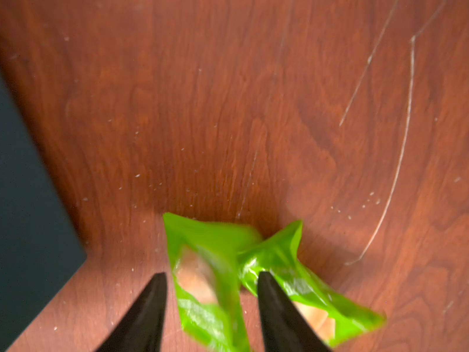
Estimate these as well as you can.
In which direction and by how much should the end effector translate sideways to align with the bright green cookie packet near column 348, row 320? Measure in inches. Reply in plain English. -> To be in line with the bright green cookie packet near column 348, row 320, the fingertips should slide 2.6 inches right.
